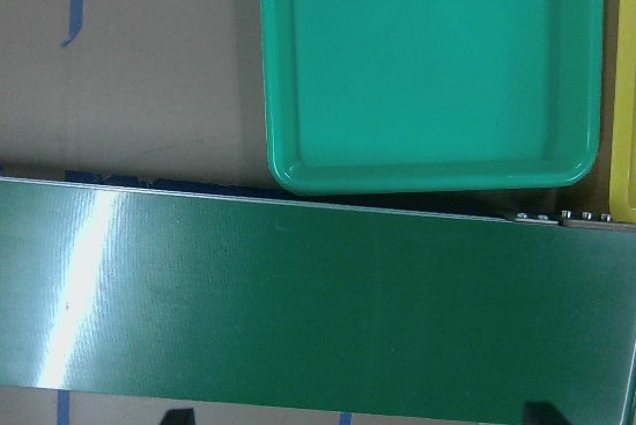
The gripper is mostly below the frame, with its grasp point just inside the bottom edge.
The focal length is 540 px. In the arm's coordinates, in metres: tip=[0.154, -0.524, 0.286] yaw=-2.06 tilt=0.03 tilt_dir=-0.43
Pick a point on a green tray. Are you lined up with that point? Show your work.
Green tray: pixel (430, 67)
Spot straight below the gripper: (334, 279)
Offset right in the picture ≈ 0.080 m
Offset up in the picture ≈ 0.156 m
Picture right, in the arm's axes = (cos(yaw), sin(yaw)) = (cos(-2.06), sin(-2.06)) = (-0.470, -0.883)
Picture up, in the arm's axes = (-sin(yaw), cos(yaw)) = (0.883, -0.470)
Move = offset right × picture right + offset up × picture up = 0.080 × (-0.470, -0.883) + 0.156 × (0.883, -0.470) = (0.100, -0.144) m
Target = tip + move = (0.154, -0.524) + (0.100, -0.144) = (0.254, -0.668) m
Length of the move = √(0.100² + (-0.144)²) = 0.175 m
Lined up (within 0.02 m)? 0.175 ≥ 0.02, so no
